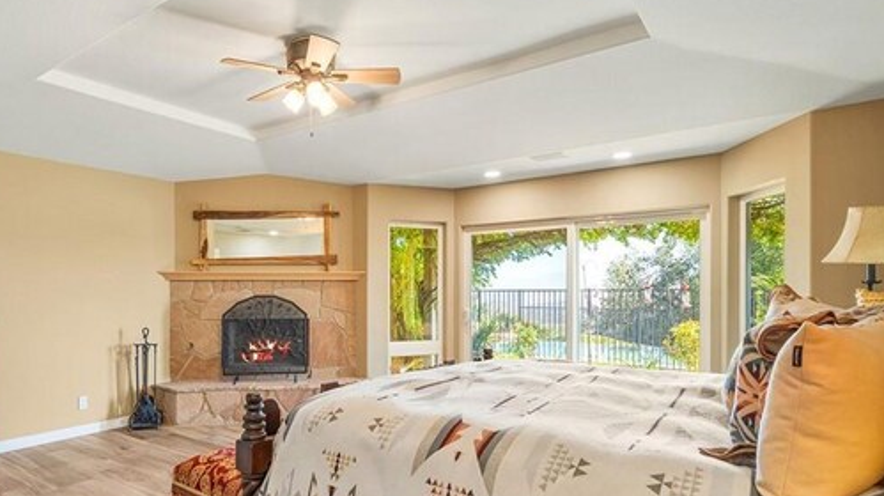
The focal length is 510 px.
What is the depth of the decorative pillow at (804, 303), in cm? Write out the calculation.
Edges: (765, 314), (837, 307)
Physical span ~ 26.4 cm
Span in the image = sqrt((837 - 765)**2 + (314 - 307)**2) = 72 px
Distance = focal length * physical span / span in the image = 510 * 26.4 / 72 = 187.0 cm
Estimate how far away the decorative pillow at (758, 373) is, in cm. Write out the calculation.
Edges: (823, 308), (733, 443)
Physical span ~ 42.2 cm
Span in the image = sqrt((823 - 733)**2 + (443 - 308)**2) = 162 px
Distance = focal length * physical span / span in the image = 510 * 42.2 / 162 = 132.9 cm
